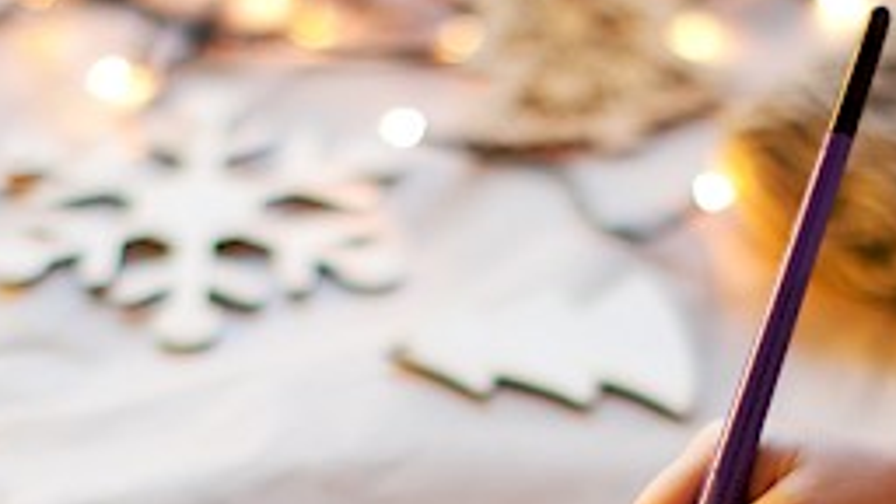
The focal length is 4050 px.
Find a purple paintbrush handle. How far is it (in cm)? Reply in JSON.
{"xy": [768, 351], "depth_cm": 68.7}
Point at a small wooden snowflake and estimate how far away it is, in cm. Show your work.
Position in the image: (201, 225)
Opposite edges: (1, 236), (383, 218)
Size in pixels = √((383 - 1)² + (236 - 218)²) = 382 px
Physical size ≈ 8.0 cm
Distance = focal length · physical size / size in pixels = 4050 · 8.0 / 382 = 84.8 cm
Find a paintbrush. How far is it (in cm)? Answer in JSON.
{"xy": [715, 498], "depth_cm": 69.3}
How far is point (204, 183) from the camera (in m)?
0.862
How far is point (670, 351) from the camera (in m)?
0.817
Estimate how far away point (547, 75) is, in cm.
89.7
